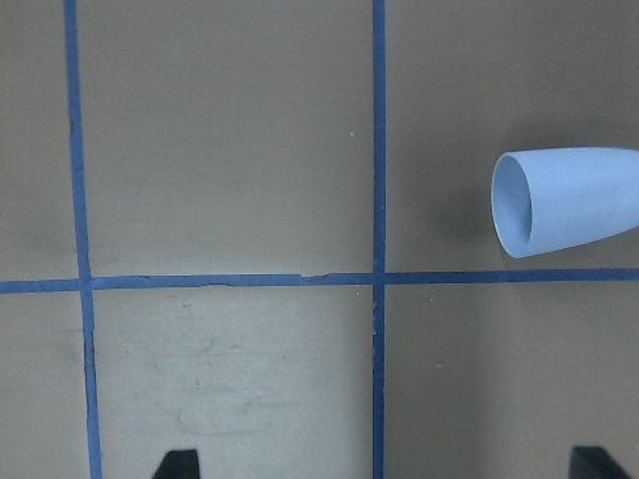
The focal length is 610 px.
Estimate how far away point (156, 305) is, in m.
0.504
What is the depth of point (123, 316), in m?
0.505
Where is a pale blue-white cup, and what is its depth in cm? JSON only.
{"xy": [558, 198], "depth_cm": 42.5}
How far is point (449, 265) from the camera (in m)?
0.502
